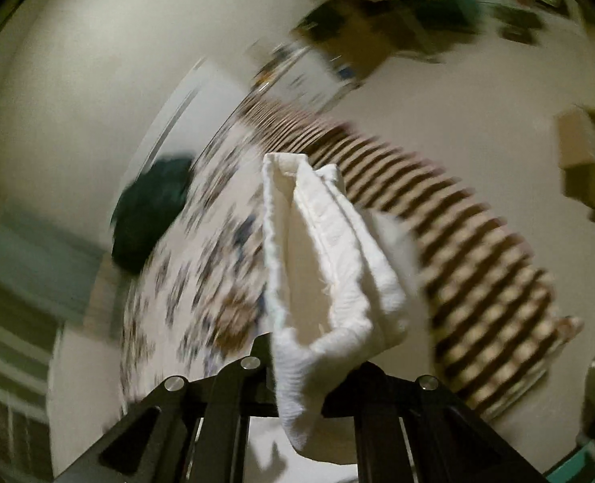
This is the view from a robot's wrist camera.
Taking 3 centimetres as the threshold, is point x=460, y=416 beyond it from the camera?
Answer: yes
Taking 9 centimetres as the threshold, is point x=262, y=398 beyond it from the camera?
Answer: no
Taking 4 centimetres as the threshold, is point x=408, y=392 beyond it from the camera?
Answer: yes
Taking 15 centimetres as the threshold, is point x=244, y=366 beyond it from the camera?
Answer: no
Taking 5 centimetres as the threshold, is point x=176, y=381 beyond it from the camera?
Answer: yes
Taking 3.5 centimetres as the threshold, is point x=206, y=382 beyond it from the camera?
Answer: yes
